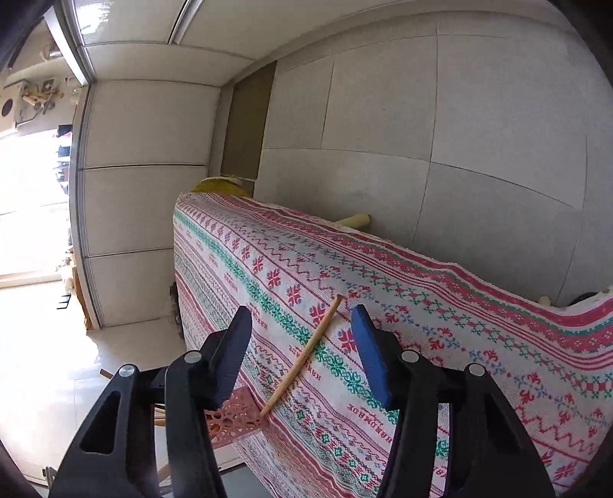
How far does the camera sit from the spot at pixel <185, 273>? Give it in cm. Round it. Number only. 49
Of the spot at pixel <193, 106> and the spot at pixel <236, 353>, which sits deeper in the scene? spot at pixel <193, 106>
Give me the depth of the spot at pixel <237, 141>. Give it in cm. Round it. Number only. 94
